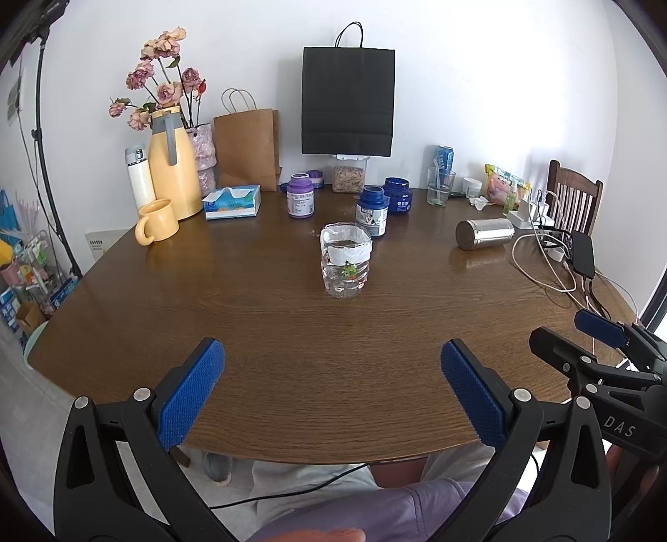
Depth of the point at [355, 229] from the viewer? approx. 0.361 meters
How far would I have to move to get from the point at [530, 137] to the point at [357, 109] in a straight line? approx. 0.739 meters
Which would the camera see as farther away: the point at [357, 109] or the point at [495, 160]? the point at [495, 160]
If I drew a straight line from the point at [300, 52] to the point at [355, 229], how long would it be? approx. 0.651 meters
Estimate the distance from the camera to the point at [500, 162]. approx. 0.768 meters
